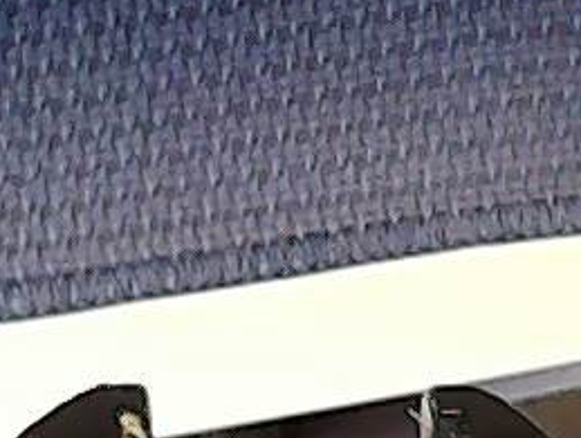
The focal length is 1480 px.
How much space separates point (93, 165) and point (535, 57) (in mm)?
106

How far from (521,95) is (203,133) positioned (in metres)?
0.075

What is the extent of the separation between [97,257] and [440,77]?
0.091m

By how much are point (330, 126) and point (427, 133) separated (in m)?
0.022

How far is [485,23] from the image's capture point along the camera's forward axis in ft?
1.110

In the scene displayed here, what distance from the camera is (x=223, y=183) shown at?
0.345 m

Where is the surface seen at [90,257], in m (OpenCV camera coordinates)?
(-0.047, 0.009, 0.349)

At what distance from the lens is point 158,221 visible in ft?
1.139

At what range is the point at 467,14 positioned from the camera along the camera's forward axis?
0.338m

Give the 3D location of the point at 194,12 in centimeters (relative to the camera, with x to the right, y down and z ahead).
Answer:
(-2.2, -4.8, 34.0)

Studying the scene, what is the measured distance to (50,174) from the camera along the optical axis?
347mm

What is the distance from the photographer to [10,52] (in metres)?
0.343

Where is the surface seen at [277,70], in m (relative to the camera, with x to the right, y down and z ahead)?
(-0.003, -0.034, 0.341)

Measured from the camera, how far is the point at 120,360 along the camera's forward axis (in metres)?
0.376

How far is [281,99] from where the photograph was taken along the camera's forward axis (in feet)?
1.123

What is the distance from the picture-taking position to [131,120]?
0.344m
